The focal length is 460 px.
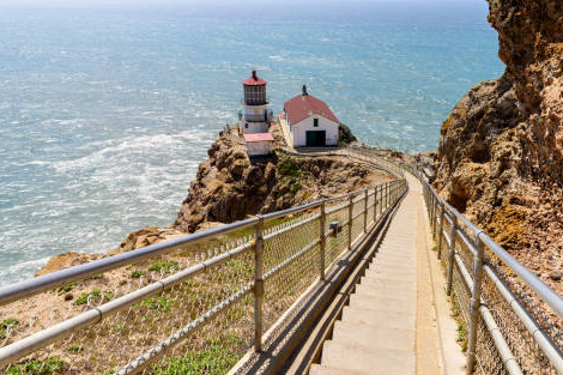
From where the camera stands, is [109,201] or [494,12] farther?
[109,201]

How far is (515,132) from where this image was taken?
36.3 ft

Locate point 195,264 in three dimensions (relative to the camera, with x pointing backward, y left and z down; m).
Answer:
(-3.70, 0.67, 0.60)

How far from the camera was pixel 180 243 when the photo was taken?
3.23 meters

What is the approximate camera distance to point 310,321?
548 centimetres

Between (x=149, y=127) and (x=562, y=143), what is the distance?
198 ft

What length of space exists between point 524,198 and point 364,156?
3132 cm

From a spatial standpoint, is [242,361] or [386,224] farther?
[386,224]

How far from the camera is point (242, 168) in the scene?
1537 inches

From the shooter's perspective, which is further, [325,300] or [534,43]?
[534,43]

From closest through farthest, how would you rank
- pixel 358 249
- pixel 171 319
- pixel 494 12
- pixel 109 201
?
pixel 171 319
pixel 358 249
pixel 494 12
pixel 109 201

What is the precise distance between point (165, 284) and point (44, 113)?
76.7m

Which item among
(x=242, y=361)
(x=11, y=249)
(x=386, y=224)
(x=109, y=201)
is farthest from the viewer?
(x=109, y=201)

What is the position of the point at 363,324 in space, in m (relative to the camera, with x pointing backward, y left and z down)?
(-5.61, -1.00, 1.65)

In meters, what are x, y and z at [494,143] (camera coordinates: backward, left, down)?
(-12.51, -5.86, -1.22)

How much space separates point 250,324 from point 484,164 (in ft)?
34.0

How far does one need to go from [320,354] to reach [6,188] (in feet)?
150

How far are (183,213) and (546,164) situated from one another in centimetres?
3240

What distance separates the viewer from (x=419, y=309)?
6.25 m

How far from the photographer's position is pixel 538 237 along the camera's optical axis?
25.8 ft

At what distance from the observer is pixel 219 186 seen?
1469 inches

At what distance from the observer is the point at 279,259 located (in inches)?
213

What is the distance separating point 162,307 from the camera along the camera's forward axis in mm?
7990
